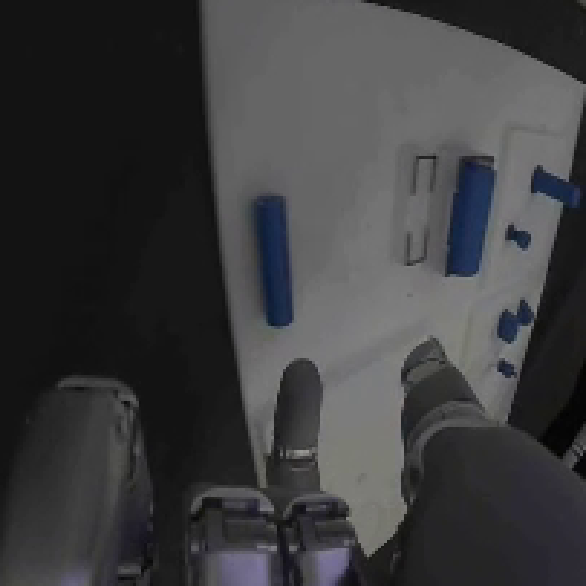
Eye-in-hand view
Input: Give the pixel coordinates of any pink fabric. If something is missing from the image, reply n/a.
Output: n/a
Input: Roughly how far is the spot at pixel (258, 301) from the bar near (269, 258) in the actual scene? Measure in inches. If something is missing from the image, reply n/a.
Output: 1.0
